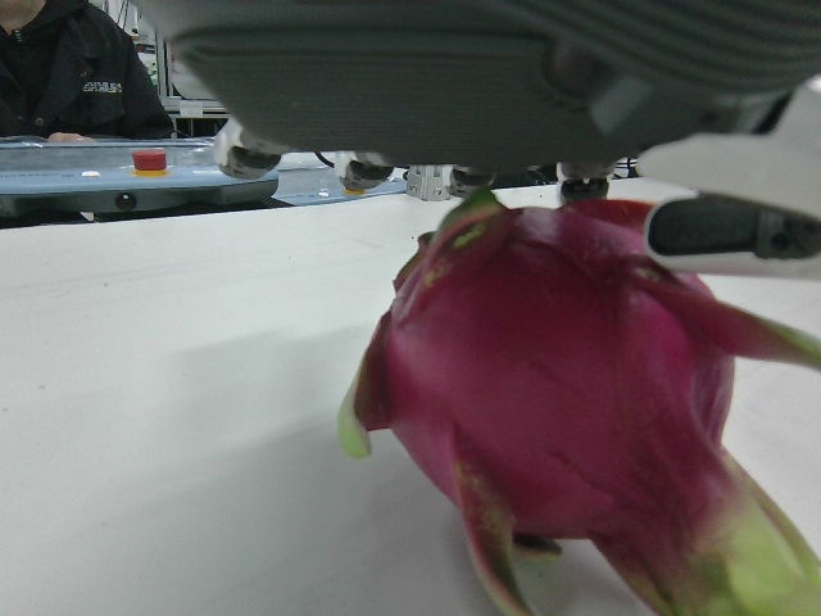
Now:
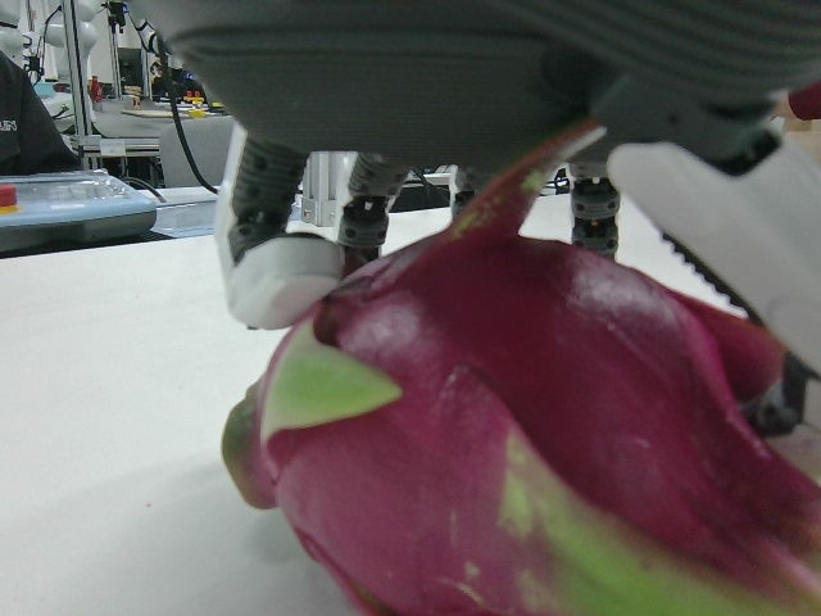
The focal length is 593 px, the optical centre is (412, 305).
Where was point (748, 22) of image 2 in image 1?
on the gripper
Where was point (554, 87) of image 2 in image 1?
on the gripper
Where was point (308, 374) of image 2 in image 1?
hidden
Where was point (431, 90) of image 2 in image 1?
on the gripper
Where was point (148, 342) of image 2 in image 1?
[313, 296]
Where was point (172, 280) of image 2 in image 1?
[311, 243]
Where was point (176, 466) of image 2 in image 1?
hidden
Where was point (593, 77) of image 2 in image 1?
on the gripper
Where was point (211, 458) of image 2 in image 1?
hidden
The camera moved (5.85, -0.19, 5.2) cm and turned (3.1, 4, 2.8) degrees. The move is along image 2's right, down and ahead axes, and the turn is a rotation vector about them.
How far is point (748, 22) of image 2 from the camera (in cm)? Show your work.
In image 1: it moves with the camera, so can't triangulate
Depth: about 6.1 cm
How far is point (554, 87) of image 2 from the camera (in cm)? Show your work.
In image 1: it moves with the camera, so can't triangulate
Depth: about 8.2 cm
